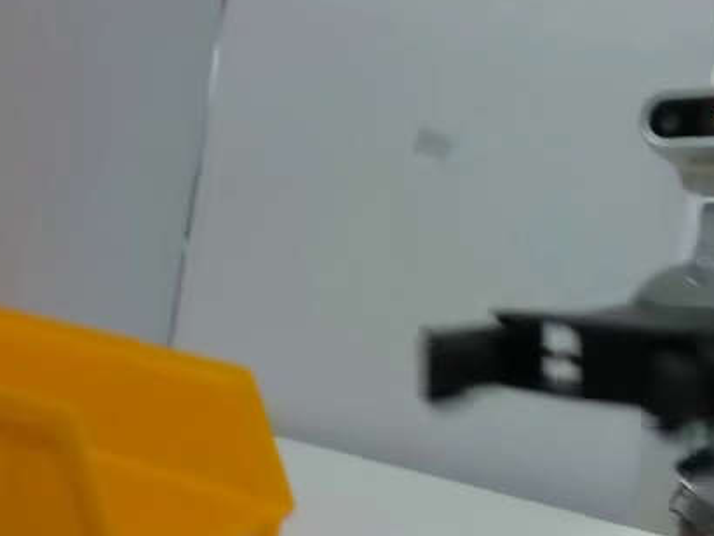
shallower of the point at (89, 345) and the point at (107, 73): the point at (89, 345)
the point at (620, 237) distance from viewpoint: 83.4 centimetres
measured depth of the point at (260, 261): 89.7 centimetres
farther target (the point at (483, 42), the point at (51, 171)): the point at (483, 42)
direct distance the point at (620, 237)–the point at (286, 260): 27.3 centimetres
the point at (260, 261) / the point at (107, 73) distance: 22.1 centimetres
